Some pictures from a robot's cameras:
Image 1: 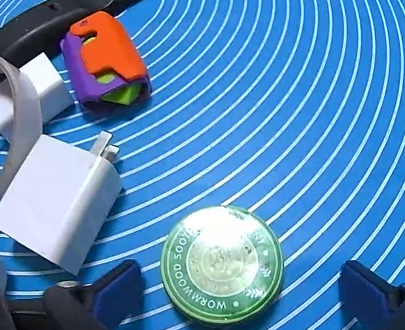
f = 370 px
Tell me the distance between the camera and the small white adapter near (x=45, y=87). Relative to the camera, the small white adapter near (x=45, y=87) sits at a depth of 0.197 m.
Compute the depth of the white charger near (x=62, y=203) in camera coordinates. Measured from the camera, the white charger near (x=62, y=203) is 0.156 m away.
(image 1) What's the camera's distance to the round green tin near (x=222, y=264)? The estimated depth of the round green tin near (x=222, y=264) from the camera is 0.146 m.
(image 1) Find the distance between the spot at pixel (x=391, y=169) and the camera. Looking through the camera, the spot at pixel (x=391, y=169) is about 0.178 m away.
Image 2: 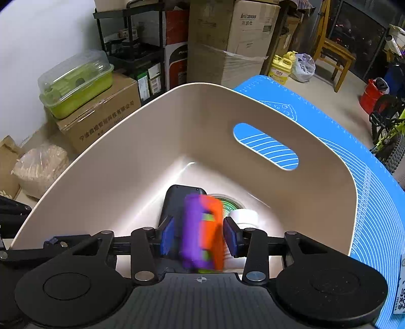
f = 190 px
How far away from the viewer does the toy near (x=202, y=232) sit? The depth at the toy near (x=202, y=232) is 0.155 m.
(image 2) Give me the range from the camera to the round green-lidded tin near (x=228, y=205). The round green-lidded tin near (x=228, y=205) has a depth from the camera of 0.230 m.
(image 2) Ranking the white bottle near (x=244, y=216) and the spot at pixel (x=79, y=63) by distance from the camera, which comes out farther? Ranking the white bottle near (x=244, y=216) and the spot at pixel (x=79, y=63) by depth, the farther comes out as the spot at pixel (x=79, y=63).
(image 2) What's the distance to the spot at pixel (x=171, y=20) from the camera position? Relative to the camera, the spot at pixel (x=171, y=20) sits at a depth of 0.642 m.
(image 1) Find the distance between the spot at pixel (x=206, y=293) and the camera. From the lens, the spot at pixel (x=206, y=293) is about 0.141 m away.
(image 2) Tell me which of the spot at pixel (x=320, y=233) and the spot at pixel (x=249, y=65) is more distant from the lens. Comparing how far the spot at pixel (x=320, y=233) and the spot at pixel (x=249, y=65) are from the camera, the farther is the spot at pixel (x=249, y=65).
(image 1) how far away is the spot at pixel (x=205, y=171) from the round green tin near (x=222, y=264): The estimated distance from the spot at pixel (x=205, y=171) to the round green tin near (x=222, y=264) is 0.055 m.
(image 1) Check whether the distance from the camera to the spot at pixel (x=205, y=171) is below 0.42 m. Yes.
